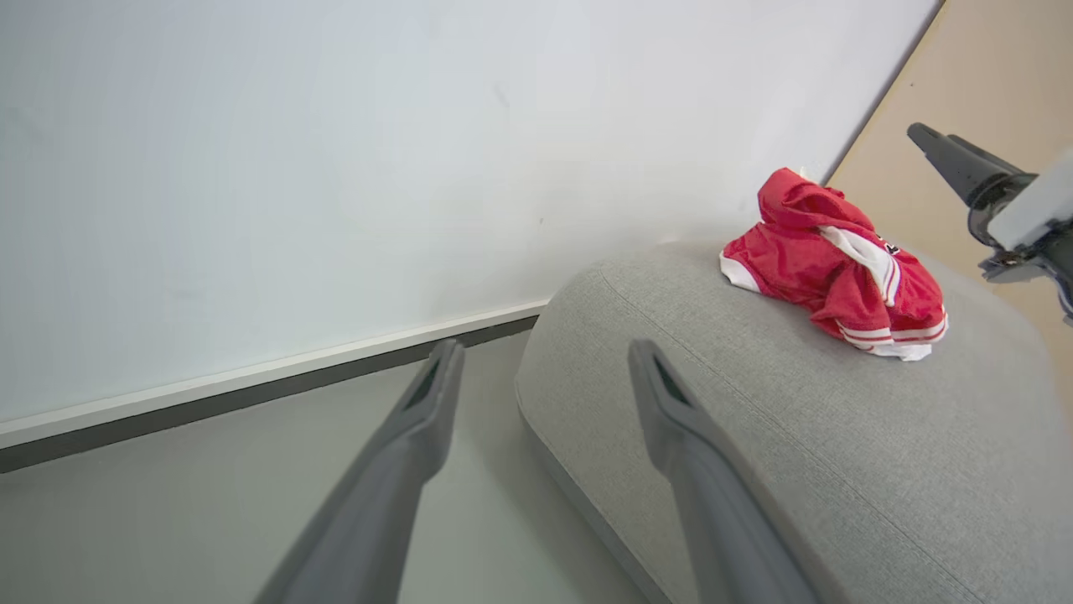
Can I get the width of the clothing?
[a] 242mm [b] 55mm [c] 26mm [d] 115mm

d

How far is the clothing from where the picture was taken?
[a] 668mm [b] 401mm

b

